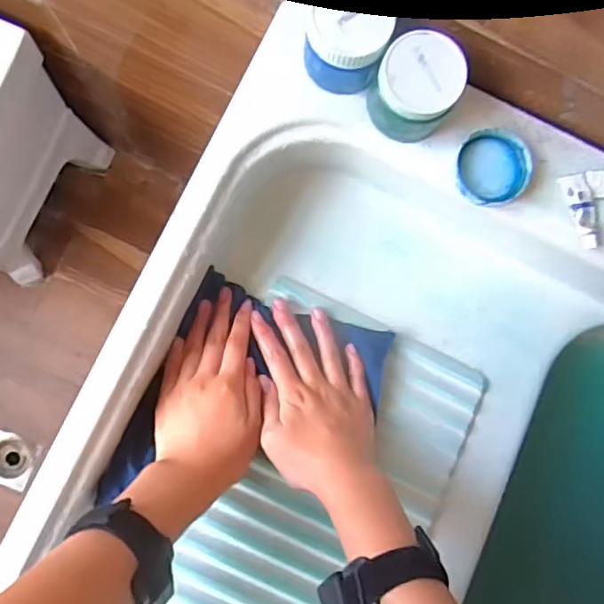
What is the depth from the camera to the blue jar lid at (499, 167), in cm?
43.5
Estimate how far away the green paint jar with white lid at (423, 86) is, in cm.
41.1
